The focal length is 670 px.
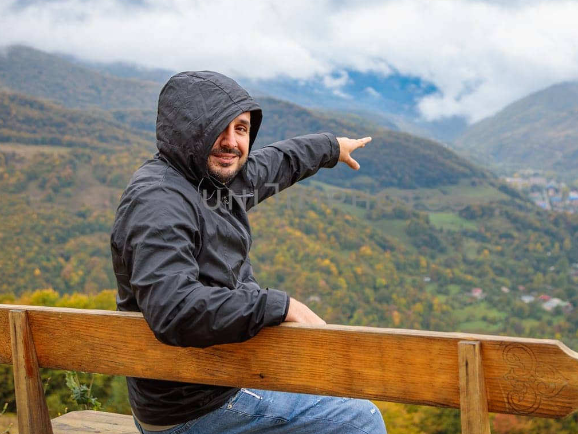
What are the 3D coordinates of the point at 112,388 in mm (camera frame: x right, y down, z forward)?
(-7150, 6983, 28111)

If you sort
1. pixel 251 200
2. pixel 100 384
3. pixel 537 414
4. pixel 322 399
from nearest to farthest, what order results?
1. pixel 537 414
2. pixel 322 399
3. pixel 251 200
4. pixel 100 384

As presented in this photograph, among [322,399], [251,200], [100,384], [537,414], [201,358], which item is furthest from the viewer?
[100,384]

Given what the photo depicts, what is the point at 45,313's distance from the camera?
2.48m

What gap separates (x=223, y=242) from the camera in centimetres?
245

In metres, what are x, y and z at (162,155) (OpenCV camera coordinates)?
(-0.48, -0.23, 2.57)

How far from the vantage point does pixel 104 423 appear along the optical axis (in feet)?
10.4

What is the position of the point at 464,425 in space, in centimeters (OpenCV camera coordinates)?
(47, 56, 180)

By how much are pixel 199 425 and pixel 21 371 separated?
2.22ft

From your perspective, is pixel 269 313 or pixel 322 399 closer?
pixel 269 313

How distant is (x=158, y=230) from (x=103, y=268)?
8251 centimetres

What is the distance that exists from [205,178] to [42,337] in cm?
83

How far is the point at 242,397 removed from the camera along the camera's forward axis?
2.50 metres

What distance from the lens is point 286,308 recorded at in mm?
2007

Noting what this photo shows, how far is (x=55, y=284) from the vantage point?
8008 cm

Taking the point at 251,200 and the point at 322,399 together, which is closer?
the point at 322,399

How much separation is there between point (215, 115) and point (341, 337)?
3.43 ft

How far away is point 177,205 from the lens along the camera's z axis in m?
2.22

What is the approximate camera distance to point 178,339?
2019 mm

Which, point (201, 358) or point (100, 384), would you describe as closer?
point (201, 358)

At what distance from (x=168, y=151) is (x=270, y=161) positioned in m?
0.86

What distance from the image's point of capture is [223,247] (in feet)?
8.05

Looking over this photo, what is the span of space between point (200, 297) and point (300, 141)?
1.76 meters
